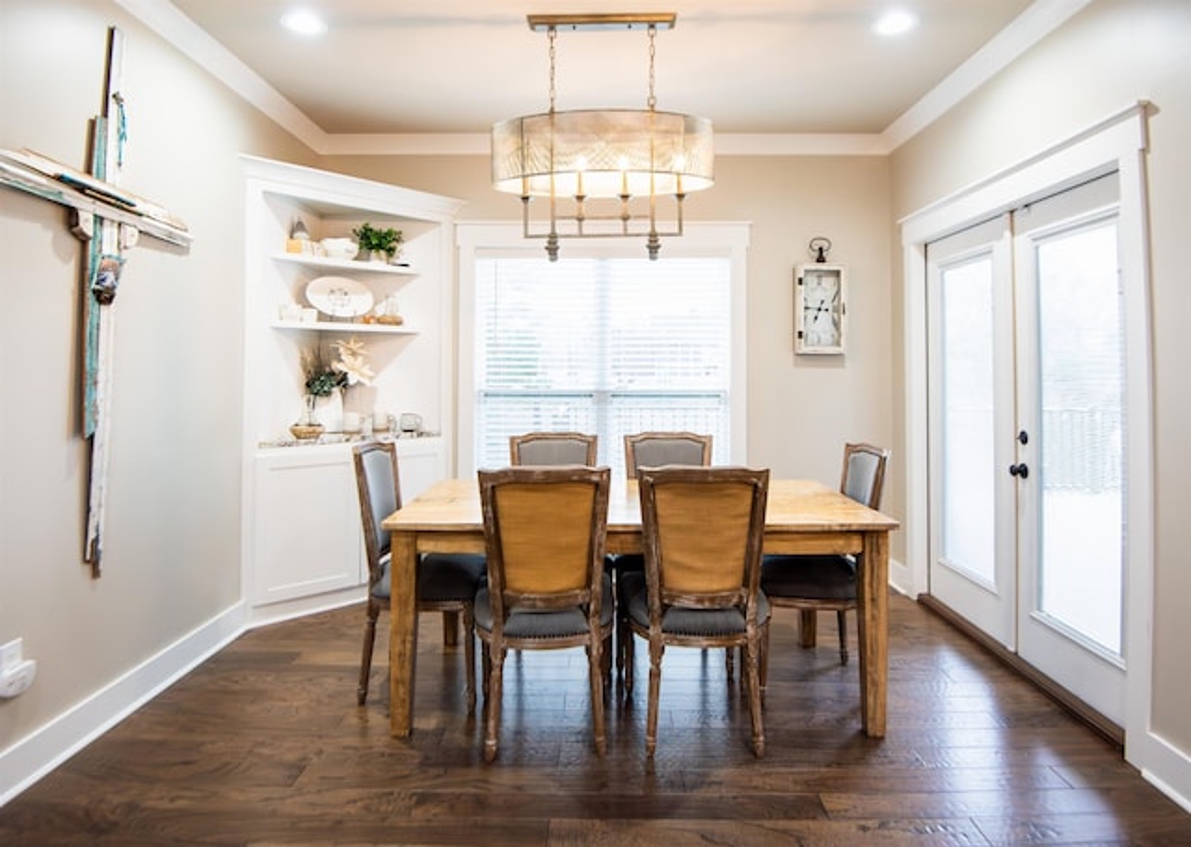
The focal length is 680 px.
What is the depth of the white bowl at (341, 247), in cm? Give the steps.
Edges: (321, 248), (358, 248)
True span ~ 20.7 cm
Span in the image = 358 - 321 = 37 px
Depth = focal length * true span / span in the image = 680 * 20.7 / 37 = 380.4 cm
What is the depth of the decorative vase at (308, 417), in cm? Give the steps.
Edges: (309, 396), (308, 441)
True span ~ 25.2 cm
Span in the image = sqrt((309 - 308)**2 + (441 - 396)**2) = 45 px
Depth = focal length * true span / span in the image = 680 * 25.2 / 45 = 380.8 cm
